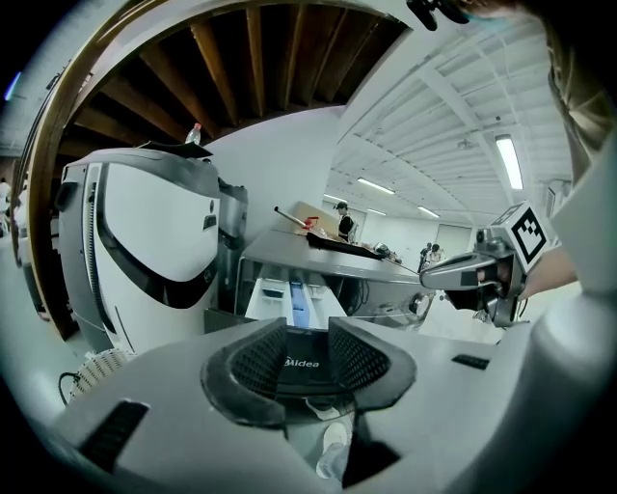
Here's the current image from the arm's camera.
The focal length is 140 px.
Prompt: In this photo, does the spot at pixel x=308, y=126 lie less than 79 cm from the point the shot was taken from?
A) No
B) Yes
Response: A)

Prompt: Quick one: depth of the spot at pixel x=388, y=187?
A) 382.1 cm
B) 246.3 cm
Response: A)

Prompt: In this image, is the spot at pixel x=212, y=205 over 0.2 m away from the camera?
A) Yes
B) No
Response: A)

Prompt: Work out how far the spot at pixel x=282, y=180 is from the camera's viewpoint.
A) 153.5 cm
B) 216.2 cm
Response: A)

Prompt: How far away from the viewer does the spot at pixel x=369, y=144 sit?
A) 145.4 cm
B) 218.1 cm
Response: B)

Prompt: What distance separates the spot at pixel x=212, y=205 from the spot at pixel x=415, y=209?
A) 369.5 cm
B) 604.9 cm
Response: B)

